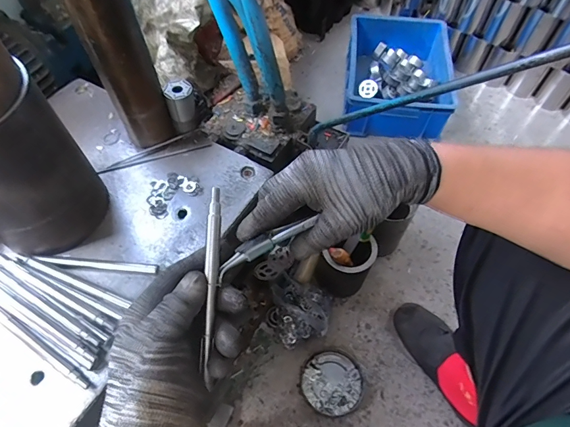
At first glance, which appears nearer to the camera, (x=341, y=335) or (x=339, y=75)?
(x=341, y=335)

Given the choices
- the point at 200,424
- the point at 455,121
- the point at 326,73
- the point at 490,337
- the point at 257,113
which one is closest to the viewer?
the point at 200,424

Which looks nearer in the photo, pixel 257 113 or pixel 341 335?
pixel 257 113

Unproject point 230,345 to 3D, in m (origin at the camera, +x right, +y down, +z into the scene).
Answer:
(-0.040, 0.096, 0.279)

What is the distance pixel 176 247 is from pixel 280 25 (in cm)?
103.9

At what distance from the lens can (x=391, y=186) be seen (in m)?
0.318

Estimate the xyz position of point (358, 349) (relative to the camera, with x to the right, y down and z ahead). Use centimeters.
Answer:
(15.7, 29.2, 81.8)

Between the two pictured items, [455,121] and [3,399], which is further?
[455,121]

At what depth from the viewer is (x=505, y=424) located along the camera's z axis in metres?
0.425

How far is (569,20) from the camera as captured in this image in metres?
1.029

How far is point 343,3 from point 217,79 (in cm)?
90.0

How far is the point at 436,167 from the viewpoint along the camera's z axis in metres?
0.321

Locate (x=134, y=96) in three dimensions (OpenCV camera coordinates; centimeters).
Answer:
(-18.6, -14.4, 47.2)

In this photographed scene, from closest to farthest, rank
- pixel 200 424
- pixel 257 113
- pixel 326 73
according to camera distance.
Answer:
pixel 200 424 → pixel 257 113 → pixel 326 73

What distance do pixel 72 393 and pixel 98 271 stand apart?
127 mm

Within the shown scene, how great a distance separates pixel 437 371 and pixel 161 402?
0.637m

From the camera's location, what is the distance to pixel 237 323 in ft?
2.512

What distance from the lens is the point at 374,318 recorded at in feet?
2.795

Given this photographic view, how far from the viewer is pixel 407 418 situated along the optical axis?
2.450ft

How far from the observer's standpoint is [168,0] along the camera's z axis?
2.246 ft

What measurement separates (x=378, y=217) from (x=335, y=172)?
5.4 centimetres

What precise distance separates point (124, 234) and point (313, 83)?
3.263ft

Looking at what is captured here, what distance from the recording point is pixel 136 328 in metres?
0.272
